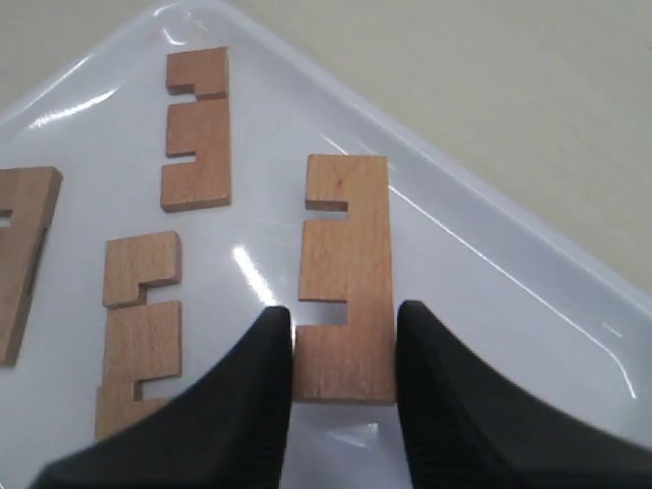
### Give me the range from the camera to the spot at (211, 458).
2.3 inches.

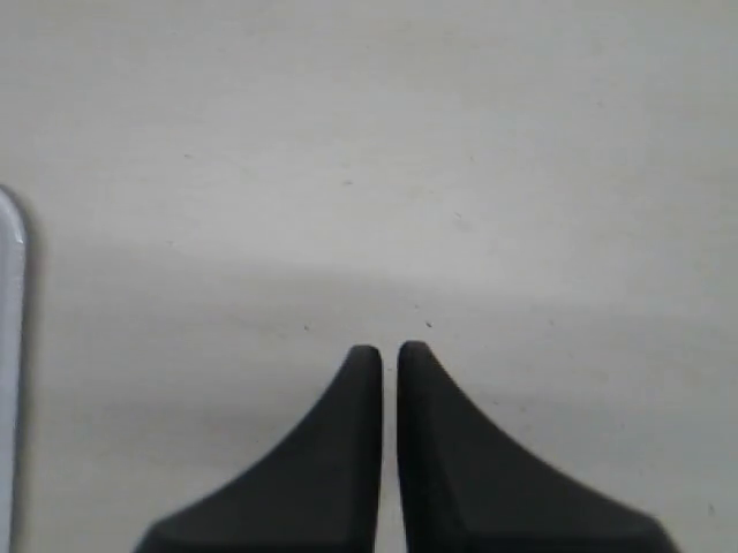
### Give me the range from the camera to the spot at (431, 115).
11.2 inches.

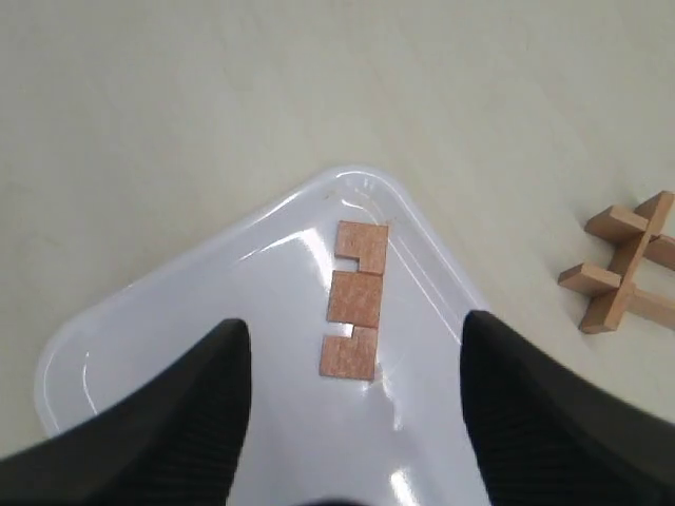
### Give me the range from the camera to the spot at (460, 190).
10.9 inches.

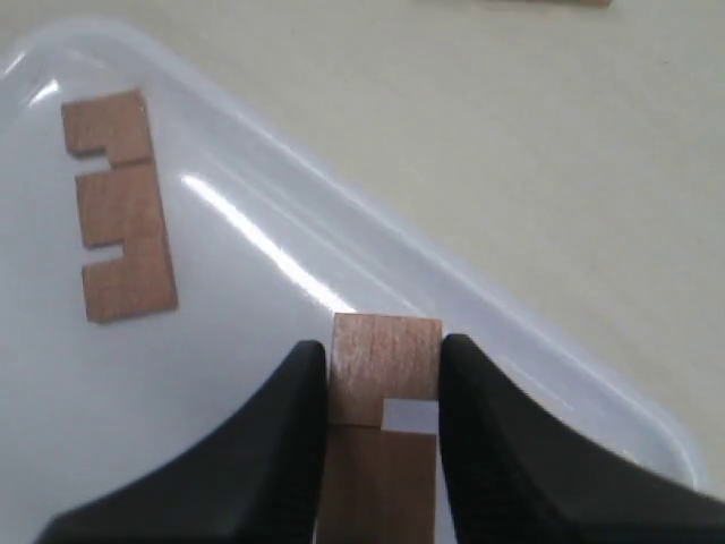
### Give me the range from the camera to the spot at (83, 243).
7.1 inches.

